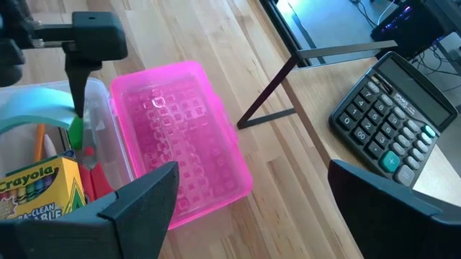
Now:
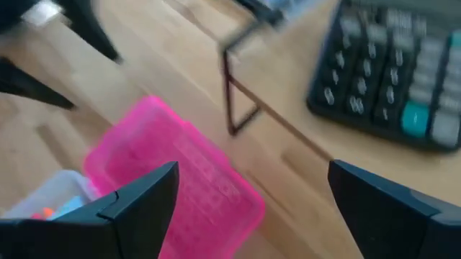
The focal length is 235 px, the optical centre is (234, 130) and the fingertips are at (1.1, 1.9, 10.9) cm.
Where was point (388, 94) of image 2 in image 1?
[381, 139]
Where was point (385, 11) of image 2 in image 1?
[394, 92]
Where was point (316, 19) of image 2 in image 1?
[349, 72]
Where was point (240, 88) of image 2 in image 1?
[285, 89]
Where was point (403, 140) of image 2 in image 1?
[379, 171]
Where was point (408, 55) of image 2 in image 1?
[399, 122]
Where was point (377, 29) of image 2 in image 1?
[388, 98]
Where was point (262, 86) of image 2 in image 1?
[302, 94]
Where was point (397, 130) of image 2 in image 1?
[378, 163]
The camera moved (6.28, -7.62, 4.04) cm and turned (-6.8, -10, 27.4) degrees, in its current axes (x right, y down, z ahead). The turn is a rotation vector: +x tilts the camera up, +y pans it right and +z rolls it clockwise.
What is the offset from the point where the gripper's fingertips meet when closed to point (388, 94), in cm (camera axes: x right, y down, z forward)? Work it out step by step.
In image 1: (381, 139)
Lens distortion: small
Corrected for the turn = (381, 139) rotated by (6.8, 10, -27.4) degrees = (426, 21)
Shift in y = 21 - 94 = -73 px
Pixels from centre = 21 - 130 = -109 px
Depth = (focal length × move down - pixels from centre × move ahead) / shift = (235 × (-7.62) - (-109) × 4.04) / (-73) = (-1790.7 - (-440.36)) / (-73) = -1350.34 / (-73) = 18.5 cm
Right of the camera ≈ 12.3 cm
Down from the camera ≈ -2.8 cm
From the fingertips = (right, down, depth) - fingertips = (12.3, -2.8, 18.5) - (1.1, 1.9, 10.9) = (11.2, -4.7, 7.6) cm
Between the fingers? no
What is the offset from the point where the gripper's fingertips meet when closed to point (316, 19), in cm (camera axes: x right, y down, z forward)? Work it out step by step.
In image 1: (349, 72)
Lens distortion: small
Corrected for the turn = (349, 72) rotated by (6.8, 10, -27.4) degrees = (357, -30)
Shift in y = -30 - 19 = -49 px
Pixels from centre = -30 - 130 = -160 px
Depth = (focal length × move down - pixels from centre × move ahead) / shift = (235 × (-7.62) - (-160) × 4.04) / (-49) = (-1790.7 - (-646.4)) / (-49) = -1144.3 / (-49) = 23.4 cm
Right of the camera ≈ 8.3 cm
Down from the camera ≈ -11.2 cm
From the fingertips = (right, down, depth) - fingertips = (8.3, -11.2, 23.4) - (1.1, 1.9, 10.9) = (7.2, -13.1, 12.5) cm
Between the fingers? no
